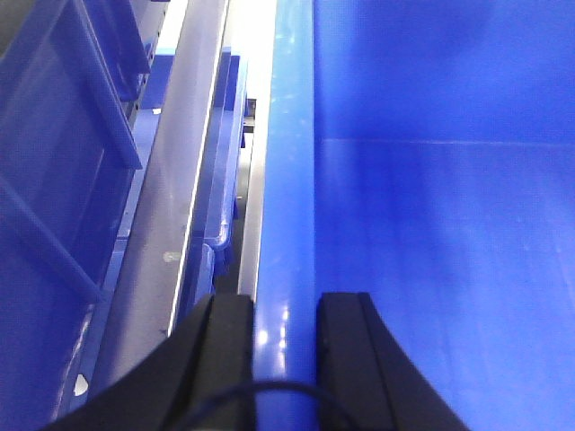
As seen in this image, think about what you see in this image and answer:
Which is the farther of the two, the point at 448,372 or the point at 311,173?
the point at 448,372

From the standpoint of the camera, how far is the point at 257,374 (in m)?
0.097

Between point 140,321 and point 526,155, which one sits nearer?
point 140,321

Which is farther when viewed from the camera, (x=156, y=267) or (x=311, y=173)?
(x=156, y=267)

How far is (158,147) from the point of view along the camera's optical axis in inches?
13.18

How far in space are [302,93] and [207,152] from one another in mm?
177

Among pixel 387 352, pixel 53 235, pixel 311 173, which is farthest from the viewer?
pixel 53 235

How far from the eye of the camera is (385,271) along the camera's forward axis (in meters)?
0.290

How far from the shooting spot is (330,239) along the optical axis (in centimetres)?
30.1

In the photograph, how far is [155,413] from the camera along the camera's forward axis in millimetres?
68

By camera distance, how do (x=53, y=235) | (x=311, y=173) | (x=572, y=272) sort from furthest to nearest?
(x=572, y=272) > (x=53, y=235) > (x=311, y=173)

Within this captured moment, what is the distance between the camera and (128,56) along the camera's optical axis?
14.70 inches

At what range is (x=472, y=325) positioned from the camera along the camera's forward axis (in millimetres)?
273

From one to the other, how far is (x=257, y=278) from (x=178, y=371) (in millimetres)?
45

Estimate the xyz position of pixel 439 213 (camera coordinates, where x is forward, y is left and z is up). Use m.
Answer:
(0.311, -0.113, -0.012)

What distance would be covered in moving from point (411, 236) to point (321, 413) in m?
0.236

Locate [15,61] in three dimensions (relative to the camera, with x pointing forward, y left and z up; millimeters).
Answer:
(190, 112, 58)

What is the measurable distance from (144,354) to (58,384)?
48mm

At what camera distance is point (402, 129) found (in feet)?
1.079

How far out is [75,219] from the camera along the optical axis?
261 mm

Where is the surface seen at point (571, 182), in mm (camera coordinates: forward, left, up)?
(317, -209, 10)

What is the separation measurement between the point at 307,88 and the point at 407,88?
141 millimetres

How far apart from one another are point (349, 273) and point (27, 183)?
189 millimetres
